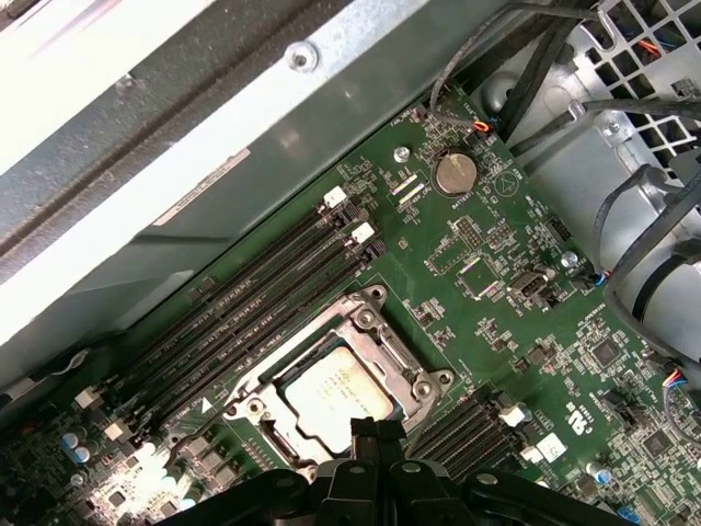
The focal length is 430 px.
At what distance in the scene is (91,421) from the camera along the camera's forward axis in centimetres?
21.5

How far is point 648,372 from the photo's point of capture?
226 millimetres

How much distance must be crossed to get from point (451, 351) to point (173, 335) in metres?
0.140

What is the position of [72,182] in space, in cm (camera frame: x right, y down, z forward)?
(-4.1, -1.3, 6.3)

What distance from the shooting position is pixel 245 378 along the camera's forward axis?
0.216 metres

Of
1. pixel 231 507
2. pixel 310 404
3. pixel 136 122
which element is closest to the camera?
pixel 136 122

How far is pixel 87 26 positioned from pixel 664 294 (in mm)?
339

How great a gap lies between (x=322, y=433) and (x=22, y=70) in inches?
9.54

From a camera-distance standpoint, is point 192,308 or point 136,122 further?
point 192,308

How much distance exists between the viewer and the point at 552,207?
0.232 metres

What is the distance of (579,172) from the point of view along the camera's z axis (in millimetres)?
232

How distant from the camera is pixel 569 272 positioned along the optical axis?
22.1 centimetres

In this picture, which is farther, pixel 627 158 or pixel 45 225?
pixel 627 158

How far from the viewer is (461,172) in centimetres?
20.9

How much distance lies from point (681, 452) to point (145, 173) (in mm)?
289

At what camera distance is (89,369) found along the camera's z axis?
0.698 ft

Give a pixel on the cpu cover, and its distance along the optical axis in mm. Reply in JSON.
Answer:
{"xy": [377, 319], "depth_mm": 212}

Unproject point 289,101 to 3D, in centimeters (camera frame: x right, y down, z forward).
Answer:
(-0.9, -2.5, 6.5)
